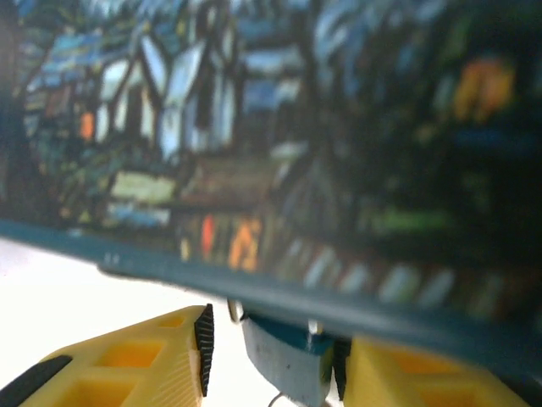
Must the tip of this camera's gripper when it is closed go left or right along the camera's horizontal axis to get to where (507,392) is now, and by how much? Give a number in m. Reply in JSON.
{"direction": "right", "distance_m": 0.038}

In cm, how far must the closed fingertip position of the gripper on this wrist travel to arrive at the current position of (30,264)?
16.6

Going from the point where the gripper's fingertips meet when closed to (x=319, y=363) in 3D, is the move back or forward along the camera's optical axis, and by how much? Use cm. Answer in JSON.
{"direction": "back", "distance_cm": 2.1}

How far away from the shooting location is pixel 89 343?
7.0 cm

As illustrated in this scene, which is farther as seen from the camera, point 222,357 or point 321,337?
point 222,357

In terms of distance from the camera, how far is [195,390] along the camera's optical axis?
7.6cm

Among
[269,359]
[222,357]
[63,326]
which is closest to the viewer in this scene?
[269,359]

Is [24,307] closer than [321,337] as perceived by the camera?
No

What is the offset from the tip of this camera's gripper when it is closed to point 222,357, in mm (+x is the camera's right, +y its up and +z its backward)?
(-18, -20, -21)

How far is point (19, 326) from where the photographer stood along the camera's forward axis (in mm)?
187

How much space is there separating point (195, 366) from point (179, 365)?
1.3cm

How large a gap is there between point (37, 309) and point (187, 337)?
155 millimetres

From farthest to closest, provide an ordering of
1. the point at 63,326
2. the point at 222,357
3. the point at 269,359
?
the point at 63,326 → the point at 222,357 → the point at 269,359

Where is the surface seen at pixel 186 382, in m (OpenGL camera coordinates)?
(-0.017, -0.037, -0.068)

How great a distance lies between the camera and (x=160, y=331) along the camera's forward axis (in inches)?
2.94

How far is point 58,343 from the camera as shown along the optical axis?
0.17 metres

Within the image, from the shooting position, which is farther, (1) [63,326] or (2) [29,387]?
(1) [63,326]

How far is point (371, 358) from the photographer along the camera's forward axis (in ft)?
0.21

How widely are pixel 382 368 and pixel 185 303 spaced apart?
85 mm

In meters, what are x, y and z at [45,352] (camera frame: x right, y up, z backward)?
(-0.116, -0.078, -0.171)

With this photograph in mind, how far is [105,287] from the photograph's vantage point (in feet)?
0.50

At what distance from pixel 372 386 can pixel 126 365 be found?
51 mm

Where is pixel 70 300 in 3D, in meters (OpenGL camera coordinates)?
(-0.099, -0.049, -0.164)

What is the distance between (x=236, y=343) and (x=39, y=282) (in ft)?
0.44

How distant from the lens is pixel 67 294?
166 millimetres

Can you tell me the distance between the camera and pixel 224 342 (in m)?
0.12
